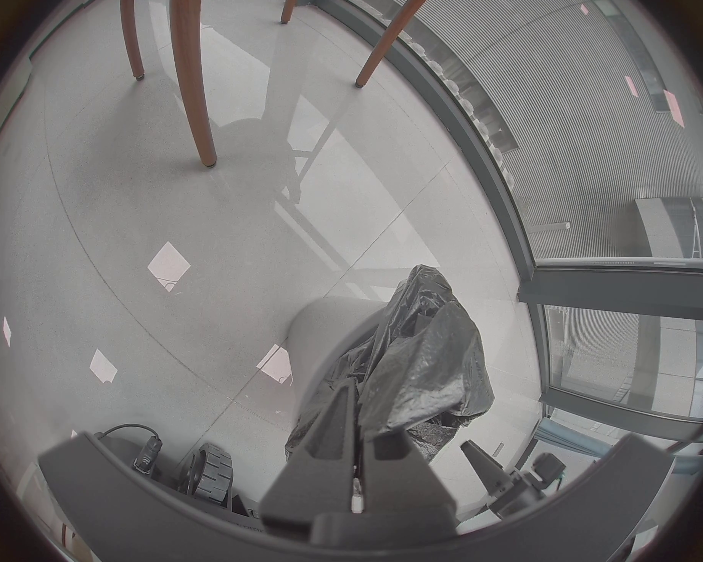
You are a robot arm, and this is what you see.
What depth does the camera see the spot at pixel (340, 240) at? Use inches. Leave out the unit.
15.0
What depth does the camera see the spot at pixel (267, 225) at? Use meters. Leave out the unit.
0.324
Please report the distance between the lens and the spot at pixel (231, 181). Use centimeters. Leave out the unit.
29.2
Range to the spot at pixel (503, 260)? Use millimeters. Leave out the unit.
664
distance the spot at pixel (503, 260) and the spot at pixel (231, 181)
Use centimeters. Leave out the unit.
89.6
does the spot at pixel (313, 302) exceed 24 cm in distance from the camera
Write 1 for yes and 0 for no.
1
